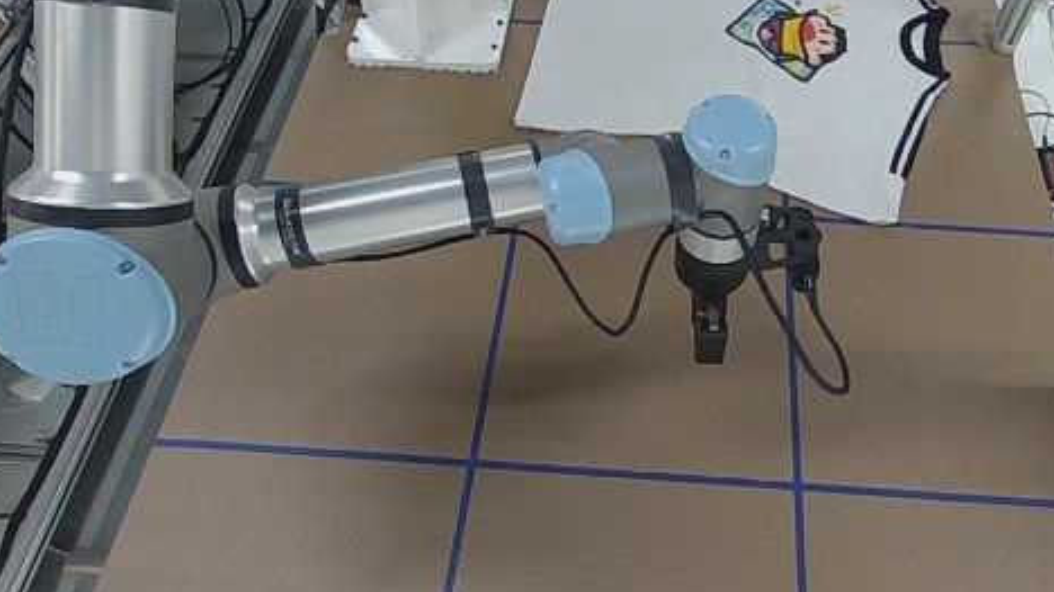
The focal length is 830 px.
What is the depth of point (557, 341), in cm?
111.6
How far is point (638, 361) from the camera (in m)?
1.10
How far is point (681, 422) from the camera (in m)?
1.05
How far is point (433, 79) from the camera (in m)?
1.40
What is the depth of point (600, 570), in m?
0.95
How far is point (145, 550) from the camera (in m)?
0.96
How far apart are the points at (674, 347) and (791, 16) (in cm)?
70.2
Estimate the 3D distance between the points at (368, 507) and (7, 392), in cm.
138.2
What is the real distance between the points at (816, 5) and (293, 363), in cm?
105.4
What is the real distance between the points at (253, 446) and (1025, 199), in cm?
113.6
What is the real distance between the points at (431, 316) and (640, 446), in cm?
34.1
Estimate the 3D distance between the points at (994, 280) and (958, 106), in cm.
33.7
